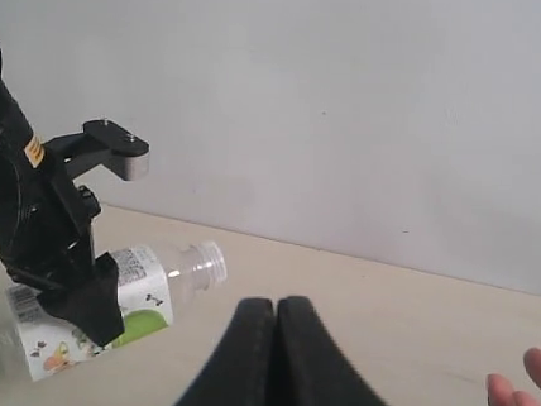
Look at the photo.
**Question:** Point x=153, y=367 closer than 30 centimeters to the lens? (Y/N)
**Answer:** N

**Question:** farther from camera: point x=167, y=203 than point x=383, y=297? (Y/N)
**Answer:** Y

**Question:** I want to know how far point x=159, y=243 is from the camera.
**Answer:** 71 centimeters

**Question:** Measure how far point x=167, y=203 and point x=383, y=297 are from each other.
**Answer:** 28 centimeters

